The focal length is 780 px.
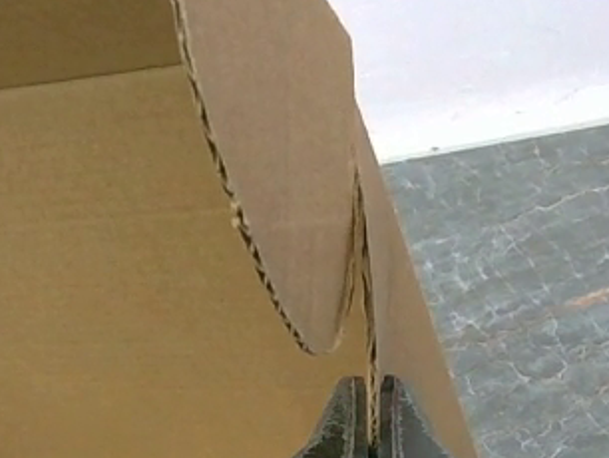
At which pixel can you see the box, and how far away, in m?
(10, 245), 0.202 m

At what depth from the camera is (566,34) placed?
514 mm

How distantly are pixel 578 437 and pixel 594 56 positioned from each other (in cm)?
29.2

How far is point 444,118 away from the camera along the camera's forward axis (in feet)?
1.845

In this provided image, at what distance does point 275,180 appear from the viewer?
0.121m

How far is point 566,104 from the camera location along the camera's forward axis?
0.537m

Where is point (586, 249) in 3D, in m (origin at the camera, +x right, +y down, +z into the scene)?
(0.156, 0.011, 0.419)

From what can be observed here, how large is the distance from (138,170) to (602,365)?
0.867 feet

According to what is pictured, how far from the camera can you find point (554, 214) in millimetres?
451

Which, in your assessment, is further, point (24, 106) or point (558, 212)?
point (558, 212)

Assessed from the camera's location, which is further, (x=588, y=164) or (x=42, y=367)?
(x=588, y=164)

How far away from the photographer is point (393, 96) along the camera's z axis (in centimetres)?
55.9

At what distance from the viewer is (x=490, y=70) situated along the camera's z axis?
1.761 ft

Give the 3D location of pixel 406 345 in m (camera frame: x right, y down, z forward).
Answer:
(0.022, 0.025, 0.164)

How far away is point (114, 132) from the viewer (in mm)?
164

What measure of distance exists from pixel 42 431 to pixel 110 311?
9.2 cm

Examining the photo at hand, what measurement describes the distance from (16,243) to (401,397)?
0.378 feet

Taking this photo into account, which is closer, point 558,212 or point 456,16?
point 558,212
